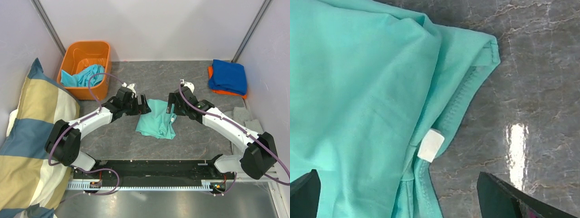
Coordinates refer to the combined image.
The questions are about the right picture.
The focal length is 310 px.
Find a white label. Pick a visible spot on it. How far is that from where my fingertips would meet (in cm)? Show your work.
Where the fingertips would meet: pixel (398, 179), depth: about 14.9 cm
White label: pixel (431, 145), depth: about 25.7 cm
Ahead = object depth - fingertip depth = 25.7 - 14.9 = 10.8 cm
Right of the fingertips: about 2.6 cm
Down from the fingertips: about -1.4 cm
Distance = sqrt(ahead^2 + right^2 + down^2) = sqrt(10.8^2 + 2.6^2 + (-1.4)^2) = 11.2 cm
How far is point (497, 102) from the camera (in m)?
0.262
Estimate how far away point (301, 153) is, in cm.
25.8
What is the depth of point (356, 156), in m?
0.231
